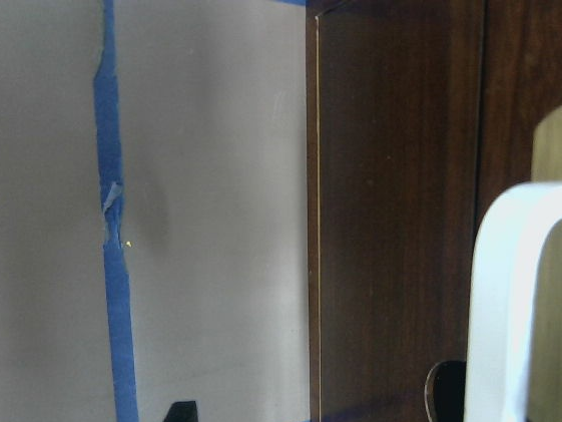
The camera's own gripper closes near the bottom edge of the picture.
distance, fingertips to the pale metal handle near column 508, row 331 (metres) = 0.074
